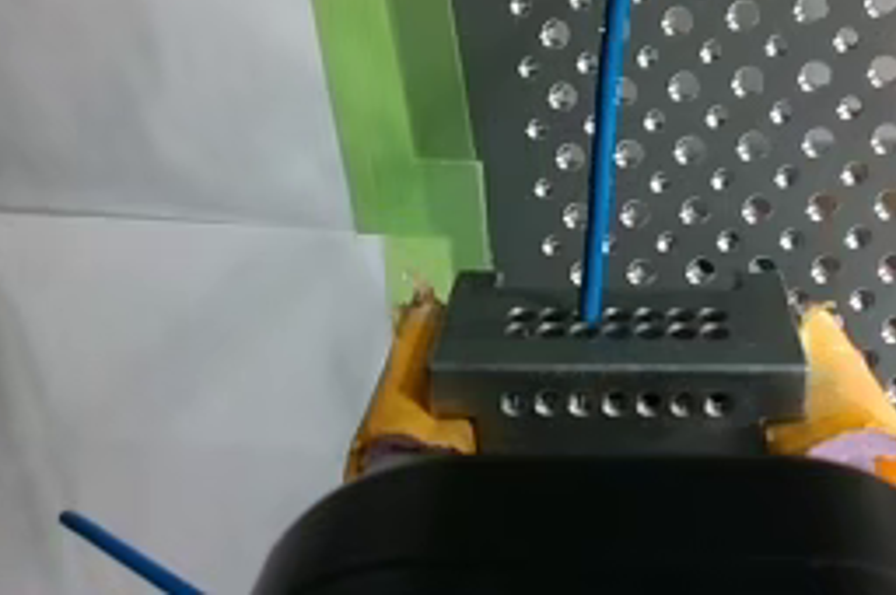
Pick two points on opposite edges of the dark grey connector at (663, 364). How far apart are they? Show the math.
Physical size: about 4.0 cm
Edge pixels: (432, 364), (803, 364)
Size in pixels = 803 - 432 = 371 px
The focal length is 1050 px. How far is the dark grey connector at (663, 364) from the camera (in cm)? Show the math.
Distance = focal length * physical size / size in pixels = 1050 * 4.0 / 371 = 11.3 cm
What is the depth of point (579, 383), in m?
0.114
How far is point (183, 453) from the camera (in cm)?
44.0
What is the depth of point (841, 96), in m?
0.313
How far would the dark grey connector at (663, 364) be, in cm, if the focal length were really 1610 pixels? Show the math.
Distance = focal length * physical size / size in pixels = 1610 * 4.0 / 371 = 17.4 cm
